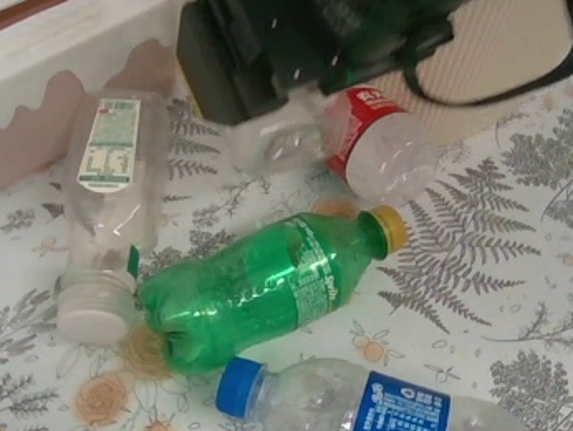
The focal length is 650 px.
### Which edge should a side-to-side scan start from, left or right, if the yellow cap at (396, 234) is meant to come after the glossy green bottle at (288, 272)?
left

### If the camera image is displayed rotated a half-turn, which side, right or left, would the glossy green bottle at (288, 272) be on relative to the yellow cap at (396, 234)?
right

